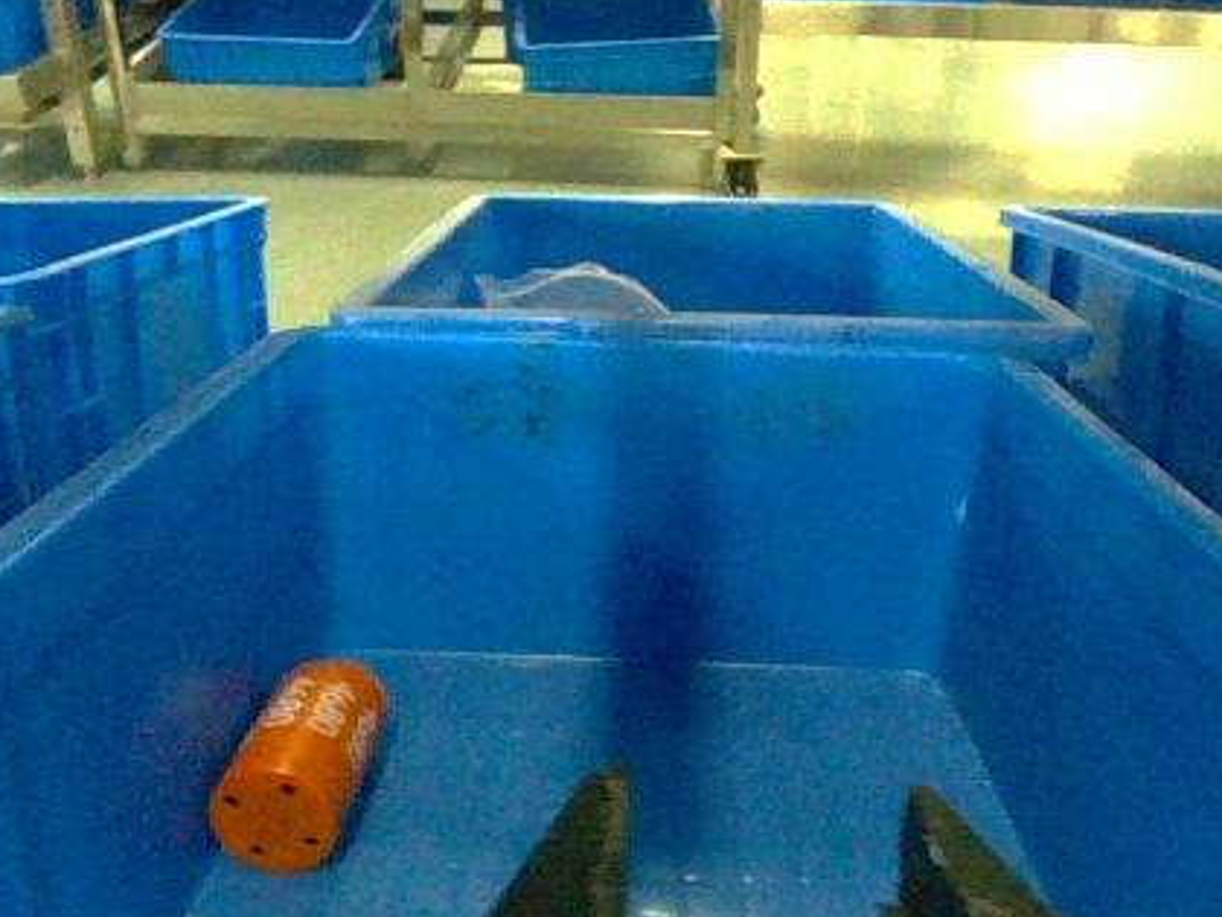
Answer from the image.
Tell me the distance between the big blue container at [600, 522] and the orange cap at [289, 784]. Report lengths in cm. 19.3cm
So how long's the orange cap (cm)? 8.4cm
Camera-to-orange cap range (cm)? 39.5cm
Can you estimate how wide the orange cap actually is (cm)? 4.3cm
